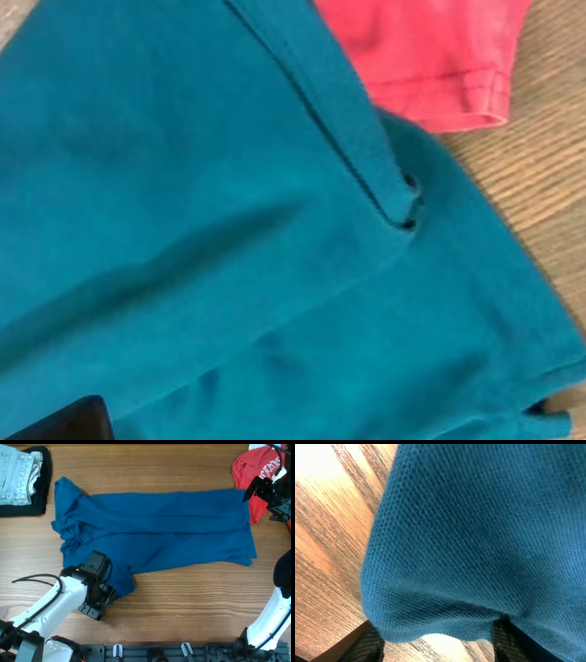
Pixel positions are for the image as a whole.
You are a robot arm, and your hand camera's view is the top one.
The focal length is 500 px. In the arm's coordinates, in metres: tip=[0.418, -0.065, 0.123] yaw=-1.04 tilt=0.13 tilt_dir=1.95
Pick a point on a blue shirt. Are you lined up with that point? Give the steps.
Blue shirt: at (291, 155)
Where the gripper would land: (398, 232)
Gap right in the image ~ -0.042 m
Gap up in the image ~ 0.023 m
Image right, in the arm's axes = (cos(yaw), sin(yaw)) = (cos(-1.04), sin(-1.04)) = (0.506, -0.862)
Image up, in the arm's axes = (-sin(yaw), cos(yaw)) = (0.862, 0.506)
Move = gap right * image right + gap up * image up = -0.042 * (0.506, -0.862) + 0.023 * (0.862, 0.506) = (-0.001, 0.048) m
Target = tip + move = (0.418, -0.065) + (-0.001, 0.048) = (0.417, -0.017) m
Distance to move = sqrt((-0.001)**2 + 0.048**2) = 0.048 m
Lined up (within 0.02 m)? 0.048 >= 0.02, so no
